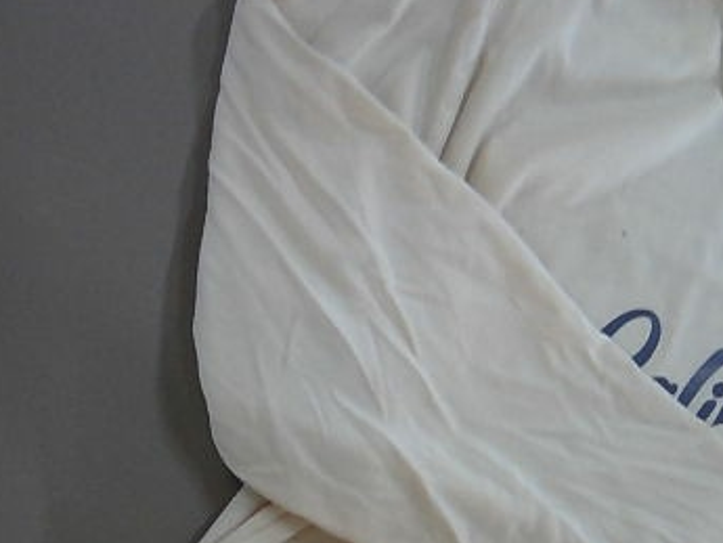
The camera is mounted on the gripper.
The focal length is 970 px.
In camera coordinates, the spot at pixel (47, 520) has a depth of 0.294 meters.
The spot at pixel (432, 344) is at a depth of 0.341 meters.
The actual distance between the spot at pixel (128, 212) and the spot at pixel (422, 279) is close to 0.102 meters.
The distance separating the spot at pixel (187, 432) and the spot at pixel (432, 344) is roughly 0.090 meters.
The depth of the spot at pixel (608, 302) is 0.372 meters.
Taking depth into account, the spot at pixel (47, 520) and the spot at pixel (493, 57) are 0.227 meters apart.
